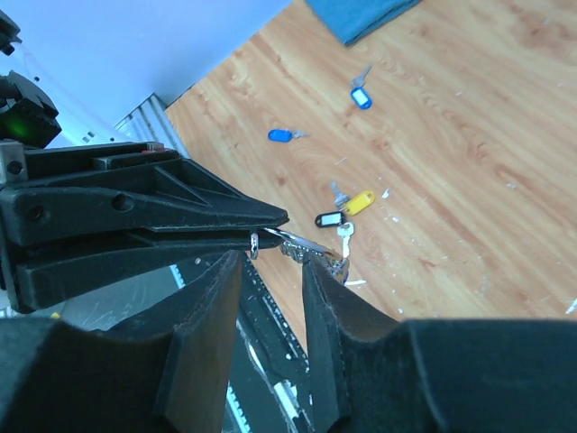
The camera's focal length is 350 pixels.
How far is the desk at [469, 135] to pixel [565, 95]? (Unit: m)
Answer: 0.129 m
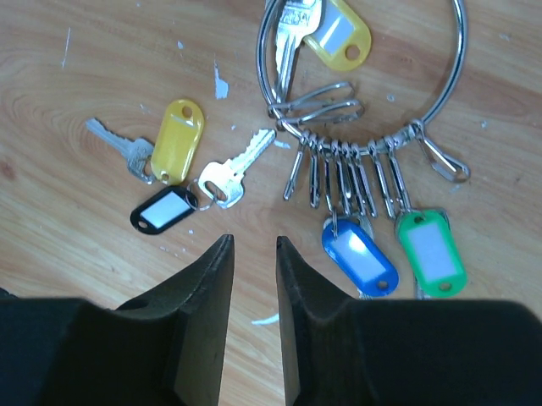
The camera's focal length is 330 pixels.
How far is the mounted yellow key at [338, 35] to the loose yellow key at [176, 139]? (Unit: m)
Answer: 0.095 m
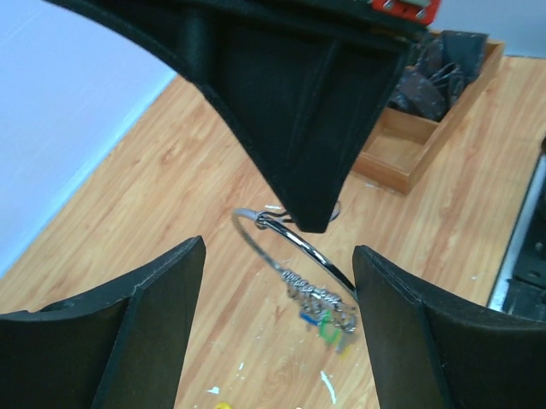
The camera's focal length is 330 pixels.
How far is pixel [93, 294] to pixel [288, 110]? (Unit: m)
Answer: 0.080 m
